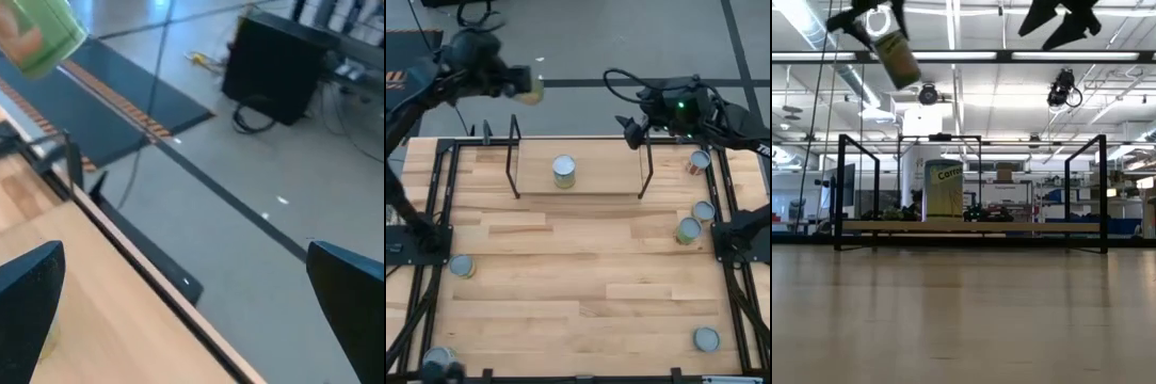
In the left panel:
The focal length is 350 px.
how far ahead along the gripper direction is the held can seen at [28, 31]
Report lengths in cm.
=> approximately 19.4cm
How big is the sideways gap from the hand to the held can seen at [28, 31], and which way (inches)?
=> left 4.3in
